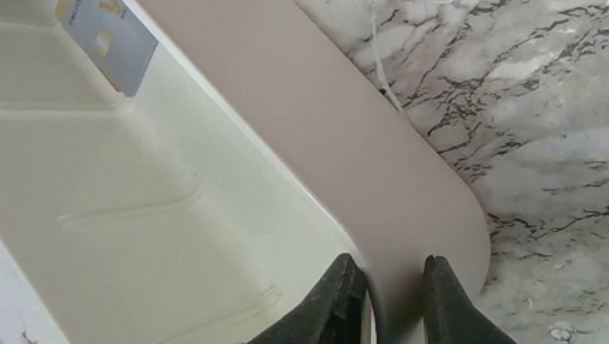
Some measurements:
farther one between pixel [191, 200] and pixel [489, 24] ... pixel [191, 200]
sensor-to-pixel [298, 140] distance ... 15.1 centimetres
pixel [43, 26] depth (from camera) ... 30.4 centimetres
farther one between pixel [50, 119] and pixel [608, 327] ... pixel [50, 119]
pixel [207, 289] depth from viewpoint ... 23.9 centimetres
